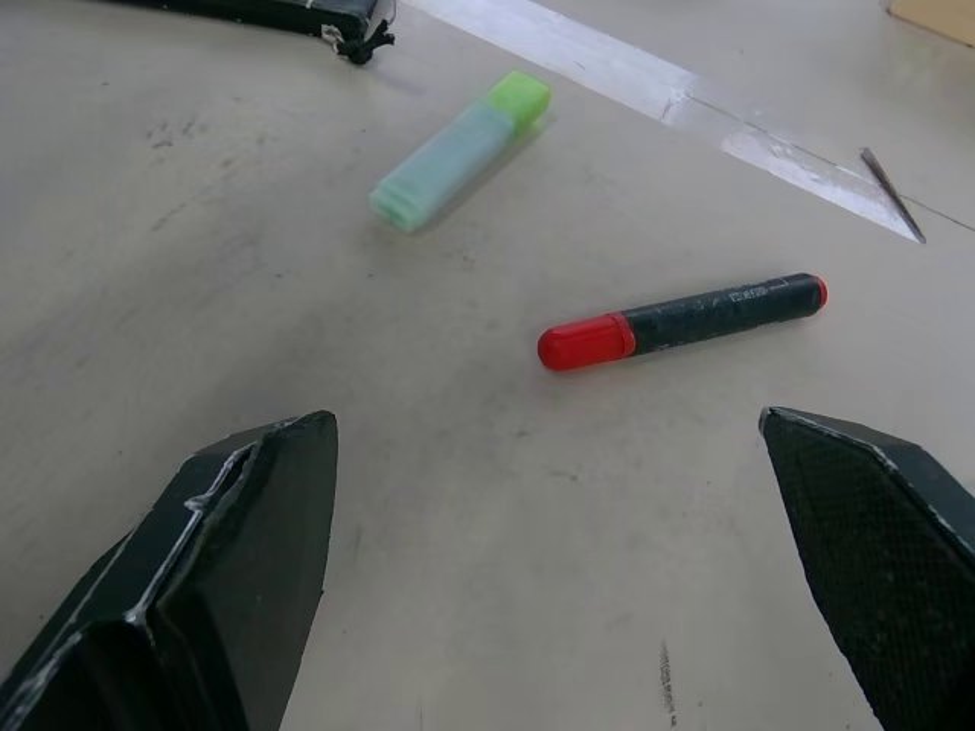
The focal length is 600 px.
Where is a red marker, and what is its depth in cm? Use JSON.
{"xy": [617, 335], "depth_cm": 20.6}
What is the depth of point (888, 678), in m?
0.07
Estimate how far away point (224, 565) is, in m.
0.06
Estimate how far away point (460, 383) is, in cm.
20.4
